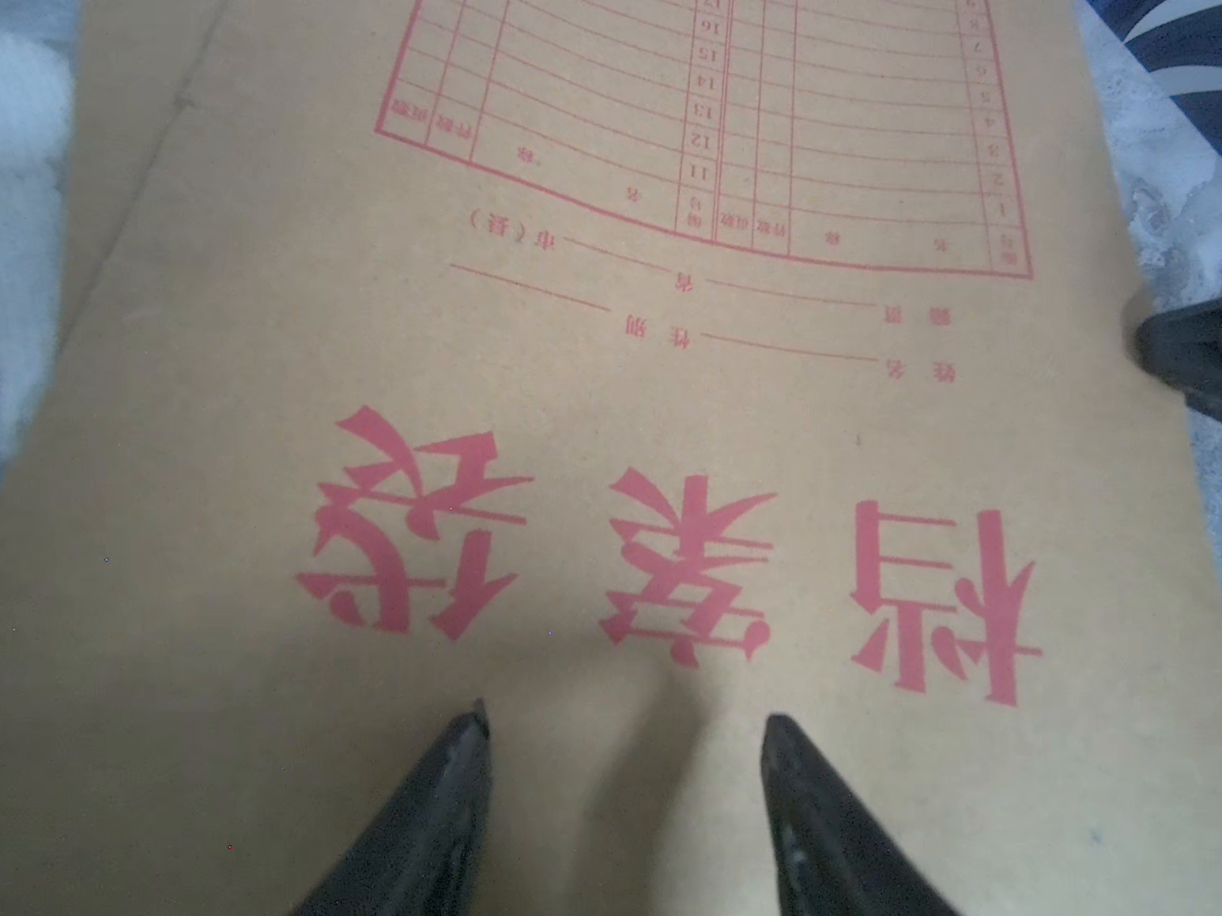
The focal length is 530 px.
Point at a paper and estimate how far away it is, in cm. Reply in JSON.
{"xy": [655, 439], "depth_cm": 11.3}
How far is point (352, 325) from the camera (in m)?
0.11
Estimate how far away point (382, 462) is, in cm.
10.0
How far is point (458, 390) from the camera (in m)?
0.11
